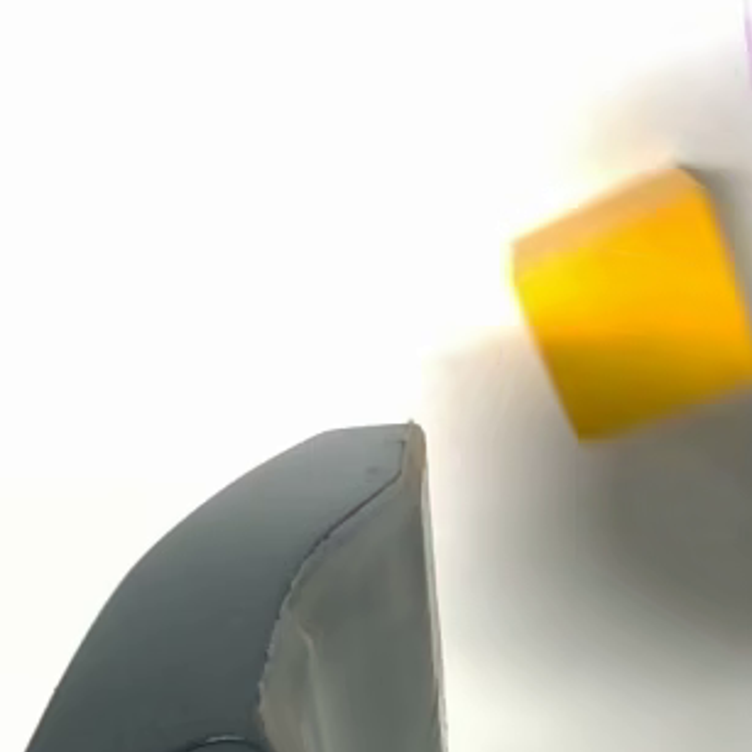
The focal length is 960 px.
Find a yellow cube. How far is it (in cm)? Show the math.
Location: (630, 300)
Edge pixels: (598, 201), (672, 412)
Apparent span = sqrt((672 - 598)**2 + (412 - 201)**2) = 224 px
Real span ~ 4.7 cm
Depth = focal length * real span / apparent span = 960 * 4.7 / 224 = 20.1 cm
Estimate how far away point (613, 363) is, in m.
0.19
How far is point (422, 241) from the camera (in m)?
0.22
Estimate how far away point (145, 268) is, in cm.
23.5
